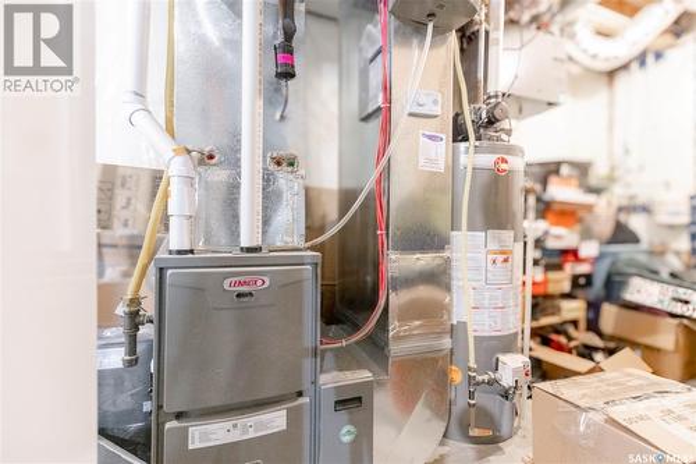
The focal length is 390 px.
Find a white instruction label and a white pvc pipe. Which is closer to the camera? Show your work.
White instruction label: at (489, 280), depth ≈ 177.5 cm
White pvc pipe: at (529, 269), depth ≈ 201.9 cm
Comparison: 177.5 < 201.9
Answer: white instruction label
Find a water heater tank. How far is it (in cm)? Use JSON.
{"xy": [487, 282], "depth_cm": 177.4}
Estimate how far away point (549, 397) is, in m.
1.45
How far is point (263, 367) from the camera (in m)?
1.30
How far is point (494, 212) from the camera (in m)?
1.81
